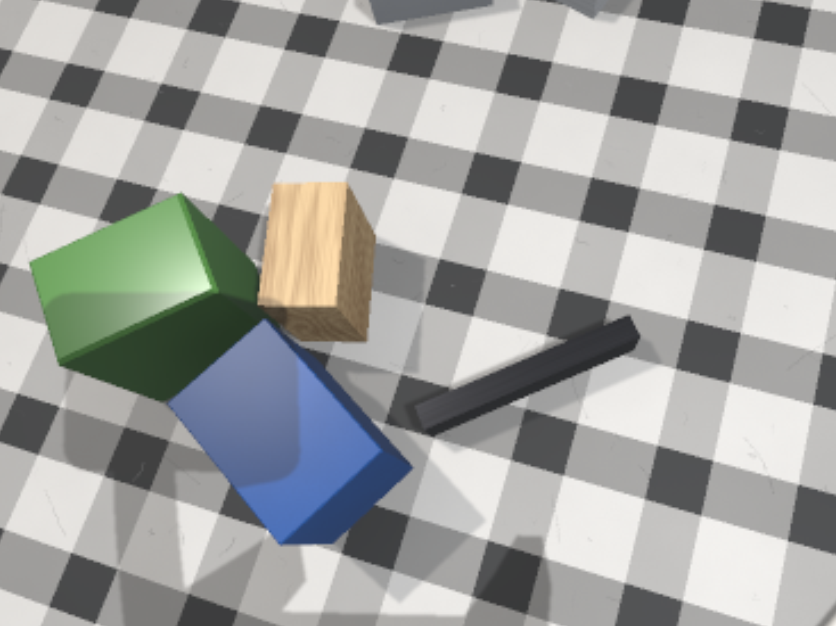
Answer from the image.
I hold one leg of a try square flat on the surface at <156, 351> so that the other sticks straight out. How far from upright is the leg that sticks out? Around 90 degrees
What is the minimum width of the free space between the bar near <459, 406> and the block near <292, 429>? Around 1.3 cm
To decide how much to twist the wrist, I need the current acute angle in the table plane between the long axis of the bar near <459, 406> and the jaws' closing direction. Around 23 degrees
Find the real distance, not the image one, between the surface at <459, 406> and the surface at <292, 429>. Around 6.1 cm
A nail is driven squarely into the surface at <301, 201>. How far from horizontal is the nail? Around 90 degrees
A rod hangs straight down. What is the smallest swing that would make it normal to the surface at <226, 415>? Around 0 degrees
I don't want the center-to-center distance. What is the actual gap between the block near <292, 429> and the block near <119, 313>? Around 1.3 cm
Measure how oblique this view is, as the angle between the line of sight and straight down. Around 21 degrees
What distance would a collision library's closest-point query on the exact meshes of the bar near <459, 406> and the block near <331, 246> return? Around 3.8 cm
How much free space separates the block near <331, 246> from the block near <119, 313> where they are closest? Around 0.5 cm
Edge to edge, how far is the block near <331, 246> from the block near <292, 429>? Around 0.8 cm
